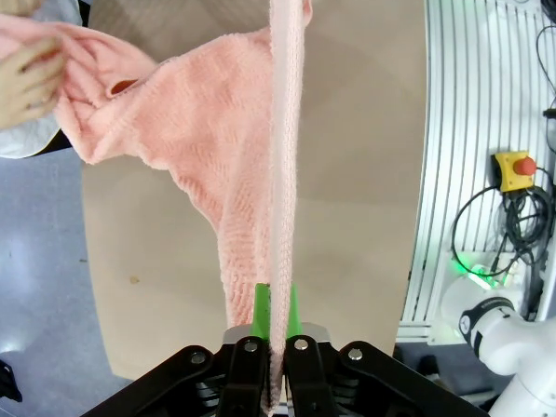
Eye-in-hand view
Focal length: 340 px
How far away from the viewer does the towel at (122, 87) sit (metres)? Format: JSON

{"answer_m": 0.454}

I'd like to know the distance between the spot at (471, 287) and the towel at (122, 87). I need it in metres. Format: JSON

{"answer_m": 0.759}

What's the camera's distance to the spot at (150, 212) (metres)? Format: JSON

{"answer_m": 0.551}

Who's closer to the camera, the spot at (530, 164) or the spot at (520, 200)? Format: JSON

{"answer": "spot at (530, 164)"}

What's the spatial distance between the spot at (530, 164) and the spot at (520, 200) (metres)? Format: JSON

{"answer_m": 0.119}

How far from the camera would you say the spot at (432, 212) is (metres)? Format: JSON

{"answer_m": 0.664}

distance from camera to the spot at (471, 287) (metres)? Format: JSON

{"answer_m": 0.627}

